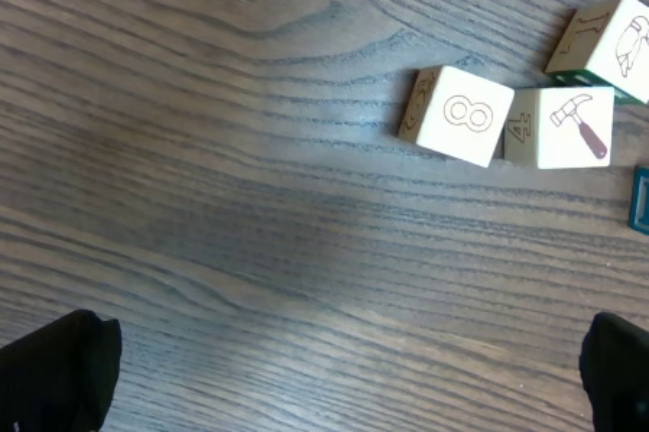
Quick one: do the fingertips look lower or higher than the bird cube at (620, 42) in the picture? lower
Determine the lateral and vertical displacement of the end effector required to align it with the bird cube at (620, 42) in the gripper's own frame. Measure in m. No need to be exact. 0.11 metres right and 0.04 metres up
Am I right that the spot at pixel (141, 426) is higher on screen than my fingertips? no
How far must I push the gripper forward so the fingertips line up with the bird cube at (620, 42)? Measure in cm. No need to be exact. about 10 centimetres
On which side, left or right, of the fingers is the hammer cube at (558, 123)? right
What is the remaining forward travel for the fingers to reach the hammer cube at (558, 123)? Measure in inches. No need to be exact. about 4 inches
